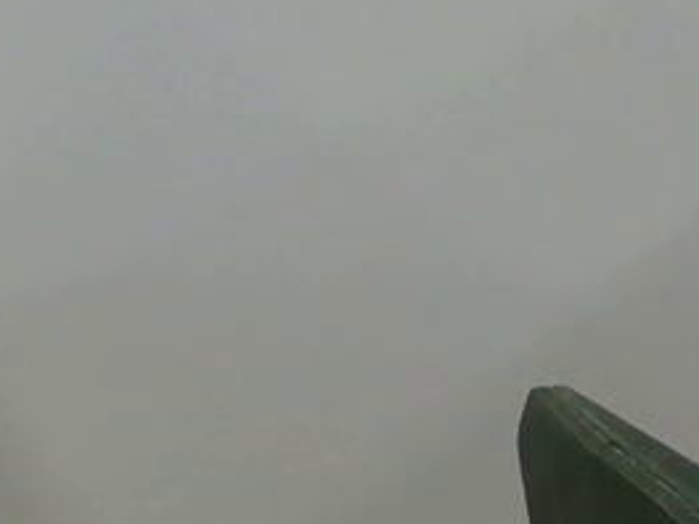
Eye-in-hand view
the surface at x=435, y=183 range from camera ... 701 mm
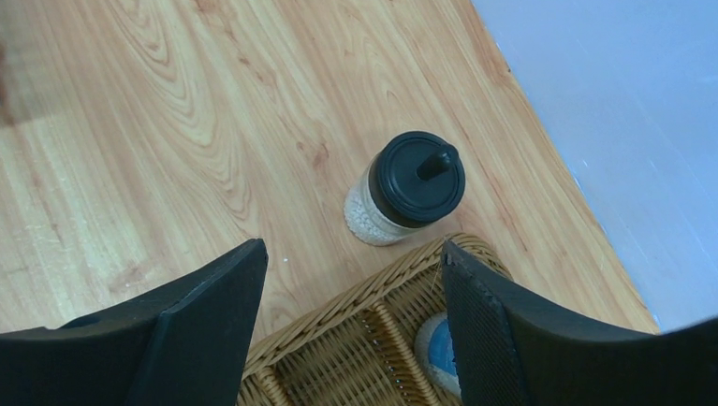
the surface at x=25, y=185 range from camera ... 307 mm
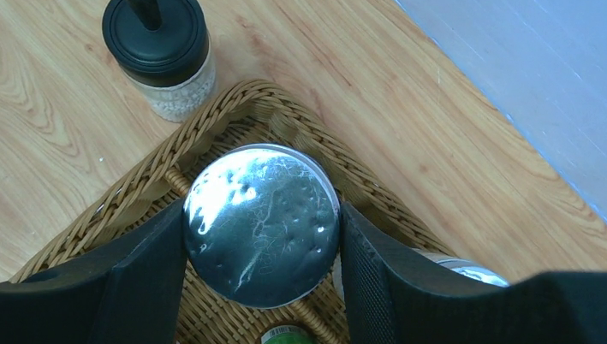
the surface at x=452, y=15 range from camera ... 327 mm
